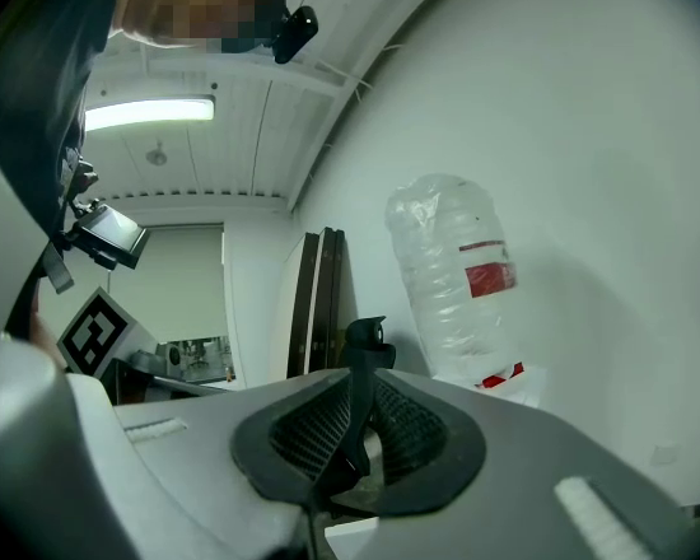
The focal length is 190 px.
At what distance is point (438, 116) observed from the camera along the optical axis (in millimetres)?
686

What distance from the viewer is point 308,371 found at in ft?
3.763

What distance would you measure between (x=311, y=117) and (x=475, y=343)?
7.008ft

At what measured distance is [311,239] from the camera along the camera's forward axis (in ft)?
4.827

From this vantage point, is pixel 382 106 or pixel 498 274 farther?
pixel 382 106

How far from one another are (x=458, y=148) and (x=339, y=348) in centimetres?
133.9

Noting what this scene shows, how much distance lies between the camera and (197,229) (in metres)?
2.201

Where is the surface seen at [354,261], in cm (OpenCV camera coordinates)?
(3.2, -13.7, 141.2)

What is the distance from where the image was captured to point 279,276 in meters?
2.423

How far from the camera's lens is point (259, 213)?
2513 millimetres

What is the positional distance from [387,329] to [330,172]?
1.537m

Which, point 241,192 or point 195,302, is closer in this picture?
point 195,302

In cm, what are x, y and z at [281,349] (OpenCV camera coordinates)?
(-52.0, 52.4, 138.4)

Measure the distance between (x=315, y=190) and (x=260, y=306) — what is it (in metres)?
1.515

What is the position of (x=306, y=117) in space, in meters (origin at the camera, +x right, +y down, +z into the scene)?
(-0.449, -1.534, 1.482)

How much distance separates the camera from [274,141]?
168.5 centimetres

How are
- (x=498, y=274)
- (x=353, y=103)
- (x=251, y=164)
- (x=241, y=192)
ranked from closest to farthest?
1. (x=498, y=274)
2. (x=353, y=103)
3. (x=251, y=164)
4. (x=241, y=192)

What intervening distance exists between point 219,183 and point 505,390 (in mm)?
3006

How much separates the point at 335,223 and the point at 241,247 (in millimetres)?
1424

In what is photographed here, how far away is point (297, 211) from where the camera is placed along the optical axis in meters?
2.644

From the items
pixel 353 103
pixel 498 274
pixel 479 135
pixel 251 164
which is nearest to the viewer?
pixel 498 274

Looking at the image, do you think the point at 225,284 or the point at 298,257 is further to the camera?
the point at 225,284

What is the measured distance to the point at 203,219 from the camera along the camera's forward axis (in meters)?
2.197
